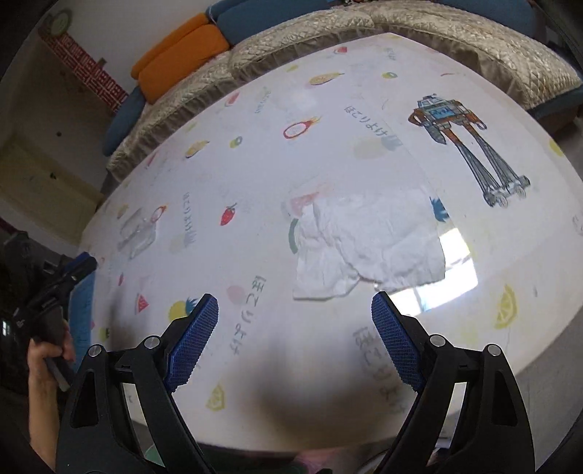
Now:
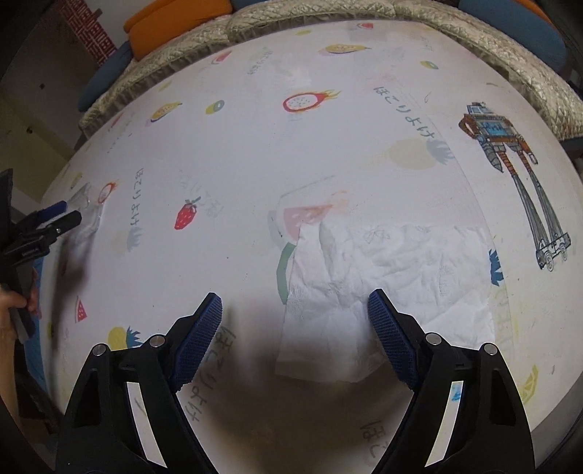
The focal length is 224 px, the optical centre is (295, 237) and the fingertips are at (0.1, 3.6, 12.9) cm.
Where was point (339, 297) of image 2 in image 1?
[325, 240]
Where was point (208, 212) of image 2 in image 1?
[243, 210]
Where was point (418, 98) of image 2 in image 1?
[377, 108]
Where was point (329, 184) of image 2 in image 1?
[317, 180]
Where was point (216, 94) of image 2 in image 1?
[235, 131]
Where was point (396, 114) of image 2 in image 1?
[359, 124]
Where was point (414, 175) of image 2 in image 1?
[370, 162]
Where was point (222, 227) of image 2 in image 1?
[253, 218]
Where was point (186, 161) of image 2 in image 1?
[222, 182]
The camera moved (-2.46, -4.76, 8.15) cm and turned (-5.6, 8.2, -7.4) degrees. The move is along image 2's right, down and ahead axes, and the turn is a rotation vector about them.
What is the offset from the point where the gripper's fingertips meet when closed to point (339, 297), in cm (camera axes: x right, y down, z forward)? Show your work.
Match in image 1: (325, 240)
Lens distortion: small
With the camera's turn undone = (325, 240) rotated by (5.6, -8.2, 7.4) degrees = (294, 220)
Disparity in y = 220 − 297 = -77 px
Pixels from centre = 220 − 237 = -17 px
Depth = (focal length × move down − pixels from centre × move ahead) ÷ disparity = (224 × (-4.76) − (-17) × 8.15) ÷ (-77) = (-1066.24 − (-138.55)) ÷ (-77) = -927.69 ÷ (-77) = 12.0 cm
Right of the camera ≈ 2.5 cm
Down from the camera ≈ 3.4 cm
From the fingertips = (right, down, depth) − fingertips = (2.5, 3.4, 12.0) − (0.1, 3.6, 12.9) = (2.4, -0.2, -0.9) cm
Is that point where the fingertips would close? maybe
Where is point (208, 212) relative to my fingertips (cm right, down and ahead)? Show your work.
Match in image 1: (243, 210)
Lens distortion: small
With the camera's turn undone = (243, 210) rotated by (5.6, -8.2, 7.4) degrees = (212, 177)
Disparity in y = 177 − 212 = -35 px
Pixels from centre = 177 − 237 = -60 px
Depth = (focal length × move down − pixels from centre × move ahead) ÷ disparity = (224 × (-4.76) − (-60) × 8.15) ÷ (-35) = (-1066.24 − (-489)) ÷ (-35) = -577.24 ÷ (-35) = 16.5 cm
Right of the camera ≈ -6.8 cm
Down from the camera ≈ -2.0 cm
From the fingertips = (right, down, depth) − fingertips = (-6.8, -2.0, 16.5) − (0.1, 3.6, 12.9) = (-6.9, -5.6, 3.6) cm
Is that point where the fingertips would close? no
